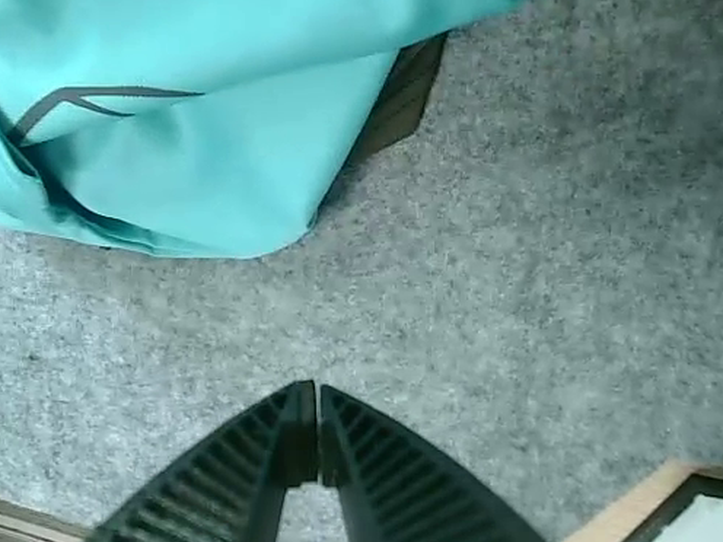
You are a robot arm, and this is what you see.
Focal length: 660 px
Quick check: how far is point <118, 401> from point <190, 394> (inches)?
1.4 in
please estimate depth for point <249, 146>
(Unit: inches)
8.4 in
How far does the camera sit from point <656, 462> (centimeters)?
22.6 cm
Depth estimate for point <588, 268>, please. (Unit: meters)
0.225 m
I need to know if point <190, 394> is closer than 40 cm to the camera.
yes
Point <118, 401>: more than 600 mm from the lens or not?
no
